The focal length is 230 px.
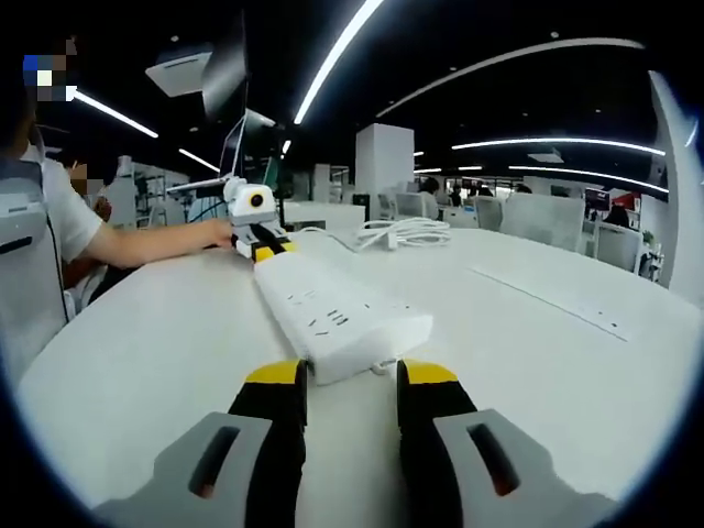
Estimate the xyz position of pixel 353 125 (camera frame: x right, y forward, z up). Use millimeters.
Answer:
(33, 4947, 3339)

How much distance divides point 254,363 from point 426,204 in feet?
9.140

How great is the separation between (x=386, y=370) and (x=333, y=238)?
481mm

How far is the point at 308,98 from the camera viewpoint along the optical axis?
10.520 feet

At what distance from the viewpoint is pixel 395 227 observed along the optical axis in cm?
47.6

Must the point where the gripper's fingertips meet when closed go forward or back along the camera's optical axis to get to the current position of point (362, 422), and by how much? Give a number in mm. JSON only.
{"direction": "back", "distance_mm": 29}

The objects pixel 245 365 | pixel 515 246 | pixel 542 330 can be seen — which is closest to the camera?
pixel 245 365

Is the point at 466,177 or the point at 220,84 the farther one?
the point at 466,177

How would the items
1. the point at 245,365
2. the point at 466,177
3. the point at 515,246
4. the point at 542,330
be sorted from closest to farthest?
the point at 245,365 < the point at 542,330 < the point at 515,246 < the point at 466,177

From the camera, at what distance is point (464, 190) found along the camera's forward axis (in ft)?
16.315

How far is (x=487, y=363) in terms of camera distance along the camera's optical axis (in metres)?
0.134

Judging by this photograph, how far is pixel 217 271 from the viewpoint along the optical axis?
1.096 feet

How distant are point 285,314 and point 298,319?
0.019m

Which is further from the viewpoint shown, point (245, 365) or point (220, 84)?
point (220, 84)

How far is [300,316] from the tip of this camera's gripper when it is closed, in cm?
5.8

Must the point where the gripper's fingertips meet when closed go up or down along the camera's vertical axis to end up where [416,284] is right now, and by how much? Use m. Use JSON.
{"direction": "up", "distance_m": 0.029}

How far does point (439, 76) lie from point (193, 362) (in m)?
3.832

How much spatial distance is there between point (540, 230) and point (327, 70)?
3.063 m

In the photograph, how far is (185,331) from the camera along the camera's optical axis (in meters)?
0.164

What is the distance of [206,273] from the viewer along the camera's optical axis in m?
0.321

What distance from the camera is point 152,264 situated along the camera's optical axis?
0.365 meters

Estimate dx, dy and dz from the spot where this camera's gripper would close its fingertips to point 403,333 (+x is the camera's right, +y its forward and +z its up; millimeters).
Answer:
(21, 12, 11)

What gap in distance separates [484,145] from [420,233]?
5.416 metres

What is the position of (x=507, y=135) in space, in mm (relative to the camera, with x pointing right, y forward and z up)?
(3256, 3518, 2676)

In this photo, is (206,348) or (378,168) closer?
(206,348)

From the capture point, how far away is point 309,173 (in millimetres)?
5413

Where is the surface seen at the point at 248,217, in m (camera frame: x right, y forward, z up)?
(-0.174, 0.355, 0.077)
